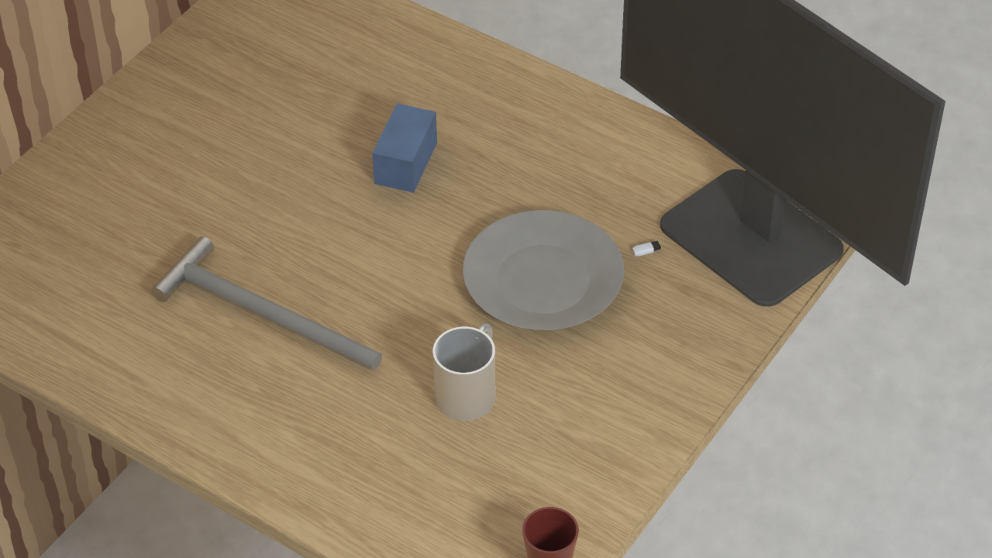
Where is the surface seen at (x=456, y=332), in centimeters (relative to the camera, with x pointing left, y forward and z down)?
(5.1, 286.8, 6.9)

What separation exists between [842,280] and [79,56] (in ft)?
5.22

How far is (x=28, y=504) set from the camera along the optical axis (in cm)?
364.1

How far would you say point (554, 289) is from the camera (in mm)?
3030

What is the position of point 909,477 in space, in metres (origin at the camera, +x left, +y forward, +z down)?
(-0.718, 3.844, 0.344)

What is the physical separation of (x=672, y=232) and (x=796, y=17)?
44.7 centimetres

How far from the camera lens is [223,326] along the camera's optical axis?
299.5cm

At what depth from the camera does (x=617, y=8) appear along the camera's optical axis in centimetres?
465.7

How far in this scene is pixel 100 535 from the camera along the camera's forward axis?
3.77m

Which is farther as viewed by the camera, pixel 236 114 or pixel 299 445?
pixel 236 114

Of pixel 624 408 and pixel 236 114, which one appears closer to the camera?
pixel 624 408

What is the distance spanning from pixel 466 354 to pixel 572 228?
0.950ft

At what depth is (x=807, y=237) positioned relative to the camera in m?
3.08

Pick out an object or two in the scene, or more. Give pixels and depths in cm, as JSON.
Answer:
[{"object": "block", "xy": [404, 147], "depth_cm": 313.1}, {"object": "mug", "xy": [465, 372], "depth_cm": 293.2}]

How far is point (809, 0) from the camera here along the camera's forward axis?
4.67 m

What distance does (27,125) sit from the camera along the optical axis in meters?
3.19

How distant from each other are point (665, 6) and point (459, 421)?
617 millimetres

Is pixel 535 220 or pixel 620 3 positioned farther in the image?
pixel 620 3
